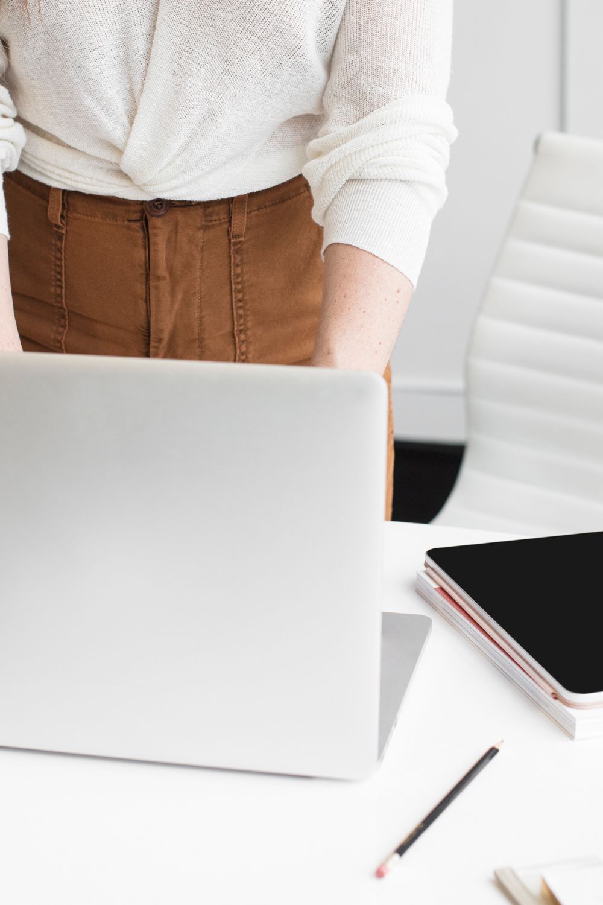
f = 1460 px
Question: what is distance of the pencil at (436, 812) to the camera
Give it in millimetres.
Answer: approx. 836mm

